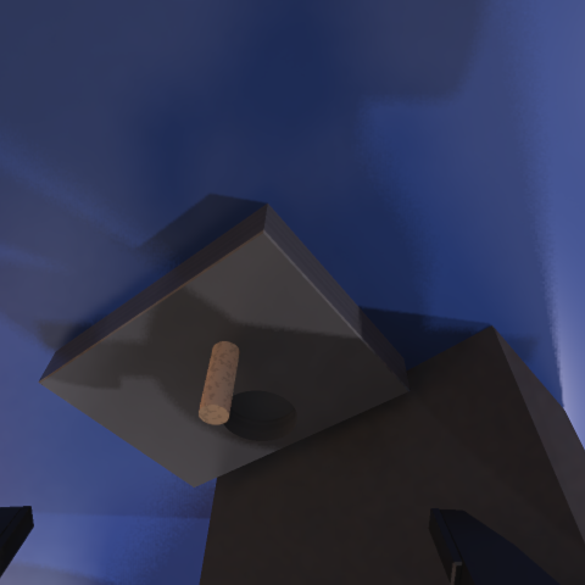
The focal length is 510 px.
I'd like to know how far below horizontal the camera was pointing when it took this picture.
53 degrees
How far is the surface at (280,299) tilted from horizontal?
0 degrees
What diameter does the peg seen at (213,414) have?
0.8 centimeters
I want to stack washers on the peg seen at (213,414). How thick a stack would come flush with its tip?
2.5 centimeters
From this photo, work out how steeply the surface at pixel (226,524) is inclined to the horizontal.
90 degrees
